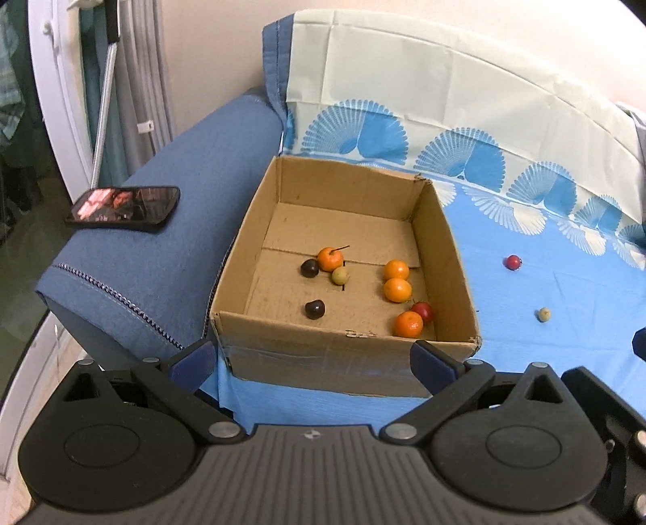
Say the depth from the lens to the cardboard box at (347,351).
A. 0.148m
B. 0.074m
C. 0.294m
C.
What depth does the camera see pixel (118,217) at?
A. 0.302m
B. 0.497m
A.
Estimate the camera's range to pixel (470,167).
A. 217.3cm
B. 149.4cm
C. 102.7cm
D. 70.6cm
D.
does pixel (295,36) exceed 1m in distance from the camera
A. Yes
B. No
B.
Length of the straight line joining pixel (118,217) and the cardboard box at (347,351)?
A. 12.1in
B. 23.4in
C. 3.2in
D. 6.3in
A.
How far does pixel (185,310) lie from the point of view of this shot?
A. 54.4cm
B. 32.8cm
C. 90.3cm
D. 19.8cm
B.
